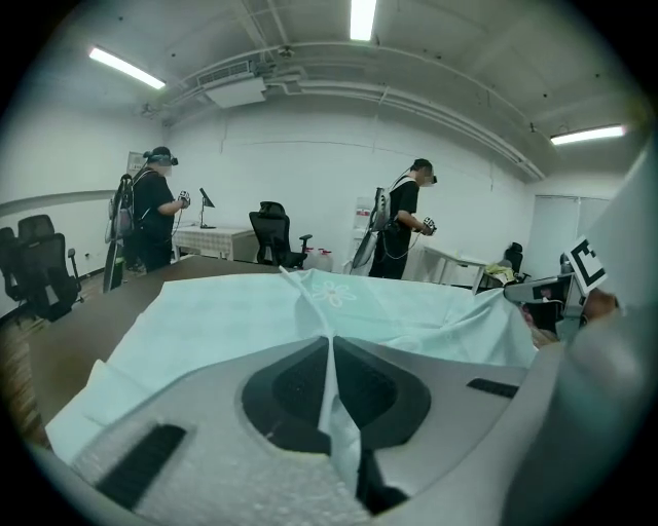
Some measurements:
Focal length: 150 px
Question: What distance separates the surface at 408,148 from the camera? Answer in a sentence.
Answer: From the look of it, the surface at 408,148 is 6.4 ft from the camera.

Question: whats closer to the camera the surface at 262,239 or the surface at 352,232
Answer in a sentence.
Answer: Comparing how far the surface at 262,239 and the surface at 352,232 are from the camera, the nearer is the surface at 262,239.

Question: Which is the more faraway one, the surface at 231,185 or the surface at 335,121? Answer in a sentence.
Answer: Of the surface at 231,185 and the surface at 335,121, the more distant from the viewpoint is the surface at 231,185.

